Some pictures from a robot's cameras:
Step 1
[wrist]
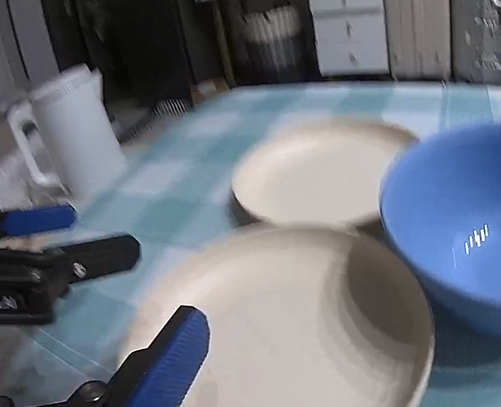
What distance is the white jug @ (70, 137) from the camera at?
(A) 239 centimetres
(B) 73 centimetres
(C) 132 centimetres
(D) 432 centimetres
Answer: (B) 73 centimetres
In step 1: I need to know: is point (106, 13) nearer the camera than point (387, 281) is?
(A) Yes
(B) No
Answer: (B) No
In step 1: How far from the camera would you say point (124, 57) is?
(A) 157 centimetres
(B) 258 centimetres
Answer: (B) 258 centimetres
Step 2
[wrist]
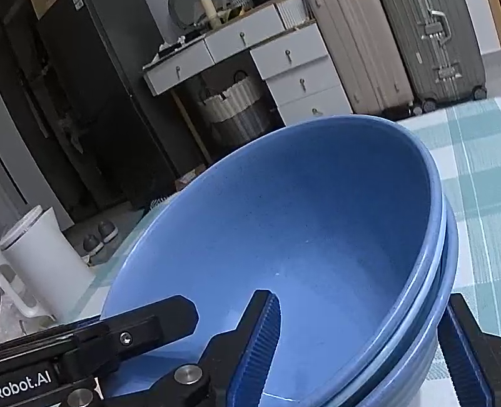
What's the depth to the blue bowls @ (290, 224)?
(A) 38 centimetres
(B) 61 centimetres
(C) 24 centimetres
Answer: (C) 24 centimetres
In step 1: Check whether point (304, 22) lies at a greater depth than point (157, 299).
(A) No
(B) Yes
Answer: (B) Yes
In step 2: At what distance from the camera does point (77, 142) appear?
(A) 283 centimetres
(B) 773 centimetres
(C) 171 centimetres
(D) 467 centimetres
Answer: (A) 283 centimetres
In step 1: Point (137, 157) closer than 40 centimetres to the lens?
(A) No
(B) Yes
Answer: (A) No
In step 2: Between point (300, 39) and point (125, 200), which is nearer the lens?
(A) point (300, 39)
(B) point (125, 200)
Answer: (A) point (300, 39)
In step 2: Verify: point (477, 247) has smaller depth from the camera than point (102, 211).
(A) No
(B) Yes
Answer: (B) Yes
